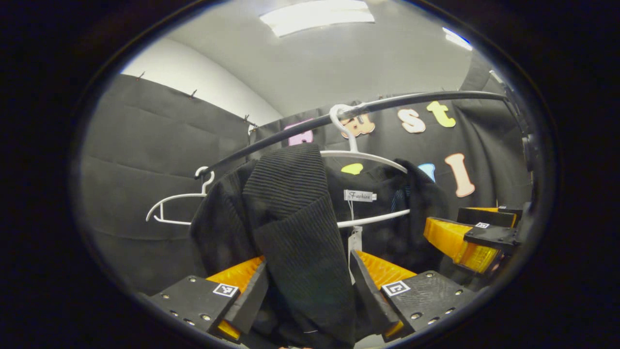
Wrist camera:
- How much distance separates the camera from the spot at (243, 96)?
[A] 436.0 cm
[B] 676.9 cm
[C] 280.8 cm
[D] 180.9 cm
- D
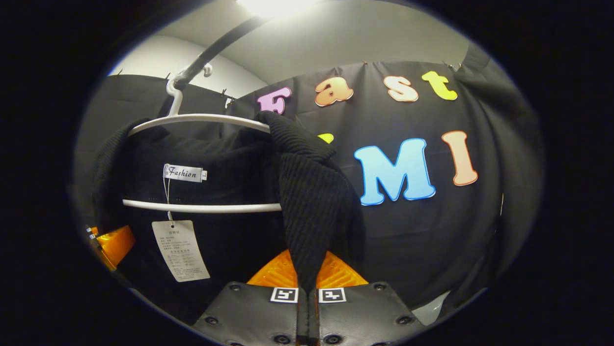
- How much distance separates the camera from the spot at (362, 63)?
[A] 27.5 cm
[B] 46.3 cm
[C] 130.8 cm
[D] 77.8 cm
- D
